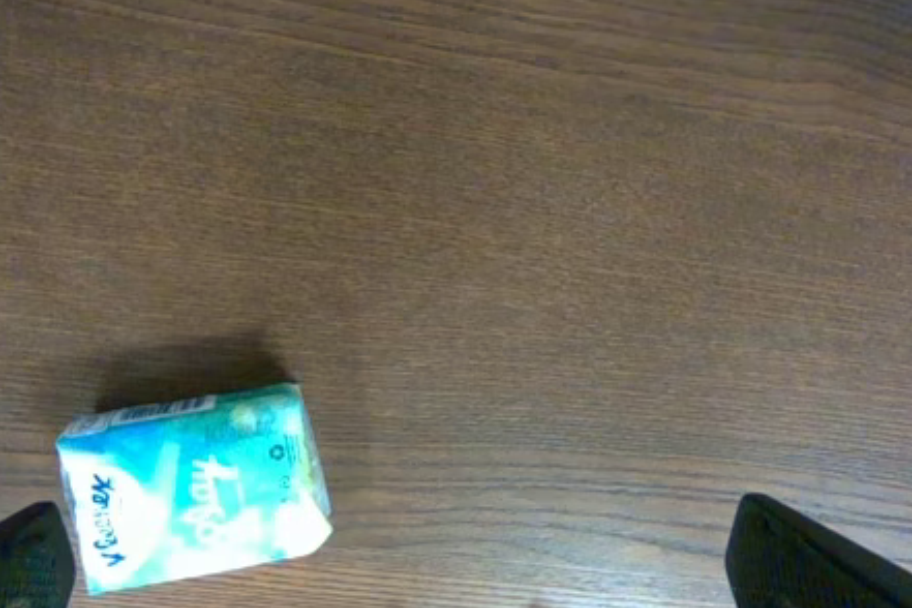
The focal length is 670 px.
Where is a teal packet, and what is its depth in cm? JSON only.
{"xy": [193, 480], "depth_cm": 20.1}
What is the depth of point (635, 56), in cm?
23.3
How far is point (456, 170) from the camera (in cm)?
23.1
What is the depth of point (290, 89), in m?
0.224
